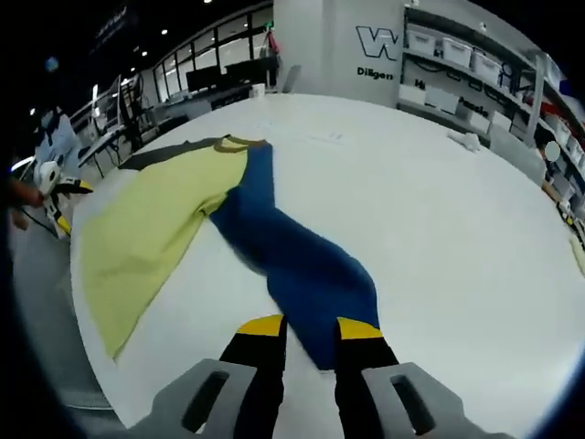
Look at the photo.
the blue sleeve located at 302,270 z-depth: 6.6 inches
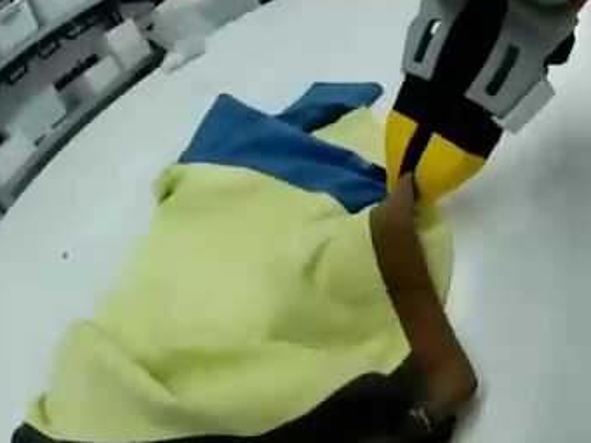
the spot at 192,390 z-depth: 5.5 inches
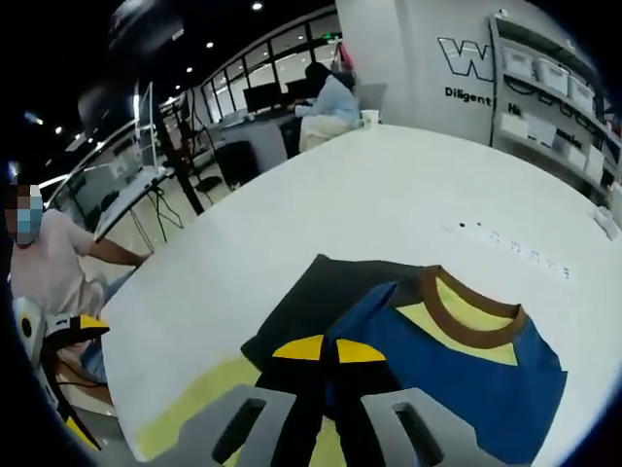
the brown collar located at 471,311 z-depth: 6.4 inches
